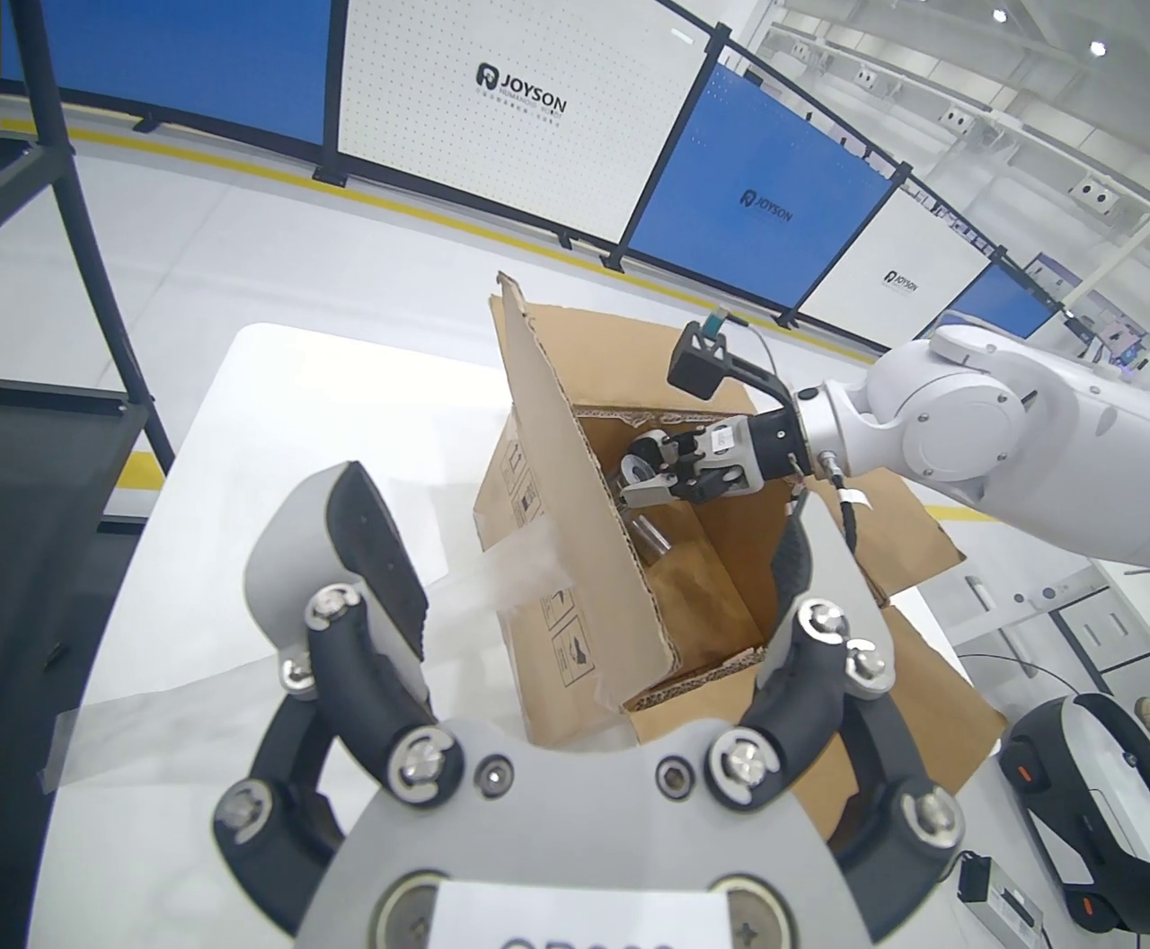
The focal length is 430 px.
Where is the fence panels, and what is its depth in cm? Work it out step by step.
Position in the image: (504, 98)
Endpoints: (345, 38), (669, 134)
Apparent size = sqrt((669 - 345)**2 + (134 - 38)**2) = 338 px
Actual size ~ 142.5 cm
Depth = focal length * actual size / apparent size = 430 * 142.5 / 338 = 181.3 cm
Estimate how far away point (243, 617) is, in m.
0.318
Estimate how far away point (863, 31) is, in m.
3.064
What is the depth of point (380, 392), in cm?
50.2
